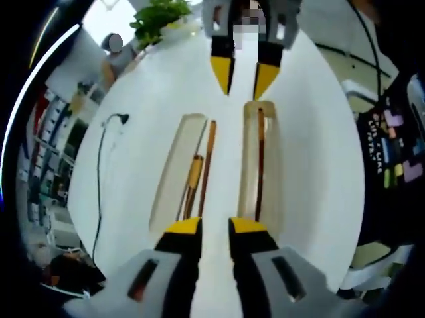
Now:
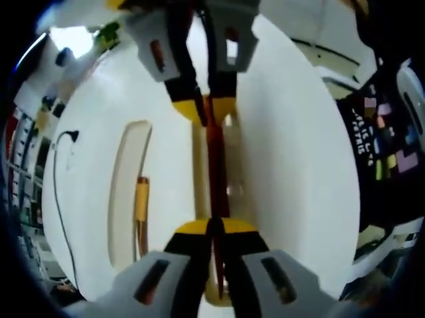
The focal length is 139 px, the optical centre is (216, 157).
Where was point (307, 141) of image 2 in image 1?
[322, 143]
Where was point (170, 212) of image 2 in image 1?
[217, 182]
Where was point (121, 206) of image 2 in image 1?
[174, 177]
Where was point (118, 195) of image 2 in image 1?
[172, 168]
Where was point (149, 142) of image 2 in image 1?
[204, 131]
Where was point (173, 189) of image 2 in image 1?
[222, 166]
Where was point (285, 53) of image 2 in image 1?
[315, 68]
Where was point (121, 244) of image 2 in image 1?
[166, 209]
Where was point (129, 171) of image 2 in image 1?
[185, 151]
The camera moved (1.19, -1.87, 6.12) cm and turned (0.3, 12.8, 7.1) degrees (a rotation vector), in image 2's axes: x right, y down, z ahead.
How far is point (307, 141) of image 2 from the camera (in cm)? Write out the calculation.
Match in image 1: (322, 143)
Lens distortion: too large to triangulate
Estimated depth ≈ 13.8 cm
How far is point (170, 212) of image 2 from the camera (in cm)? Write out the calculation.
Match in image 1: (217, 182)
Lens distortion: too large to triangulate
Estimated depth ≈ 13.6 cm
